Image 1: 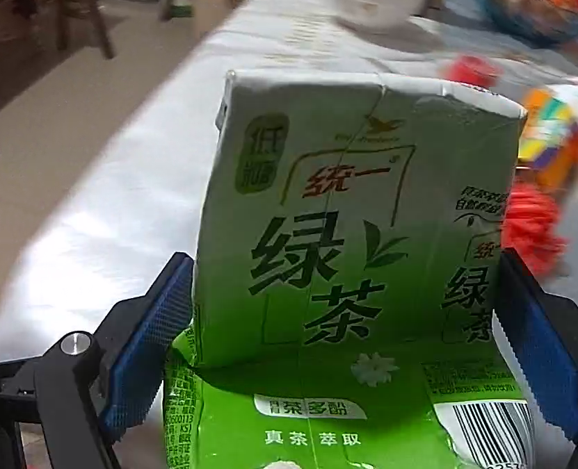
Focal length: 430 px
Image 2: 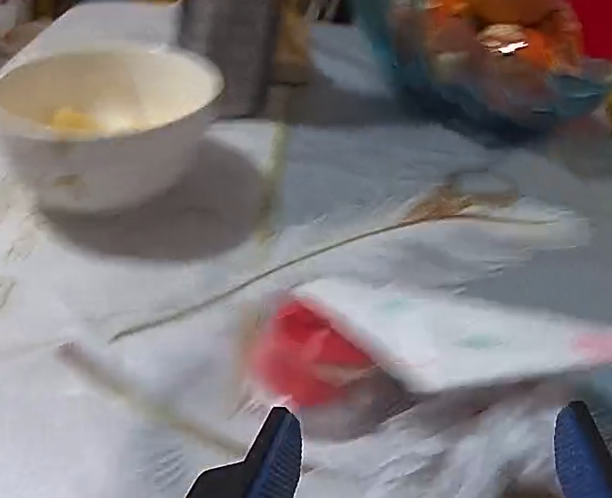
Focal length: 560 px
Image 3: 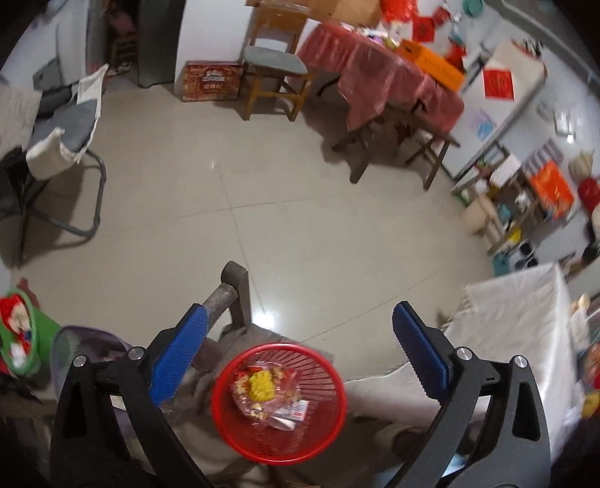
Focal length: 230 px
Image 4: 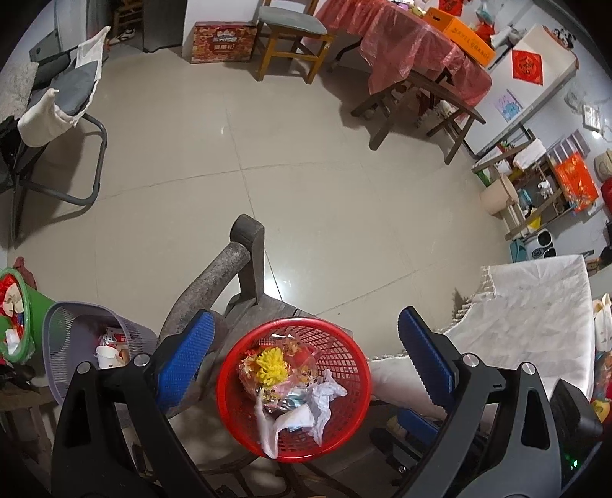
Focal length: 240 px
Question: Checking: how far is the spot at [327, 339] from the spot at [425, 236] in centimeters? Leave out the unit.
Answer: 97.1

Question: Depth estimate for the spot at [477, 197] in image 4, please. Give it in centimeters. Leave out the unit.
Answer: 154.4

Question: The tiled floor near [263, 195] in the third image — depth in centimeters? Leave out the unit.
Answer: 108.1

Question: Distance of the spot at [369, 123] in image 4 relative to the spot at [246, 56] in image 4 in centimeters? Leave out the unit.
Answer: 97.6

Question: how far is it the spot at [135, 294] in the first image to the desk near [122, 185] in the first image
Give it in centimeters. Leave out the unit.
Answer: 7.1

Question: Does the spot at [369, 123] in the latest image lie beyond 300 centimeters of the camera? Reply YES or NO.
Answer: NO

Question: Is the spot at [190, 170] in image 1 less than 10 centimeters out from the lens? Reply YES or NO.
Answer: NO

